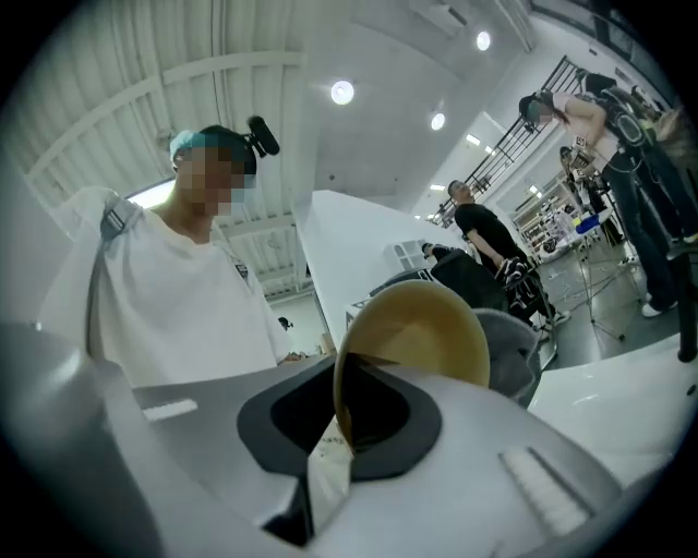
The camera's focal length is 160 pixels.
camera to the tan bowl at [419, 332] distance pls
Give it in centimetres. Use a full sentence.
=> From where the picture was taken, the tan bowl at [419, 332] is about 13.2 centimetres away.
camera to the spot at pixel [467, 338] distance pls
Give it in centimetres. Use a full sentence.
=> From where the picture was taken, the spot at pixel [467, 338] is about 12.3 centimetres away.
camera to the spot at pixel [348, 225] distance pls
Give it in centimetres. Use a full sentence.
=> From where the picture was taken, the spot at pixel [348, 225] is about 313.3 centimetres away.
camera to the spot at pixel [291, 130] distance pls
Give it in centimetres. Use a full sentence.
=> From where the picture was taken, the spot at pixel [291, 130] is about 118.6 centimetres away.
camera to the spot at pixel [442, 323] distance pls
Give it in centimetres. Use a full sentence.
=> From where the picture was taken, the spot at pixel [442, 323] is about 12.9 centimetres away.
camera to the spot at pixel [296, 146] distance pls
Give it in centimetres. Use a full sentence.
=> From where the picture was taken, the spot at pixel [296, 146] is about 127.7 centimetres away.
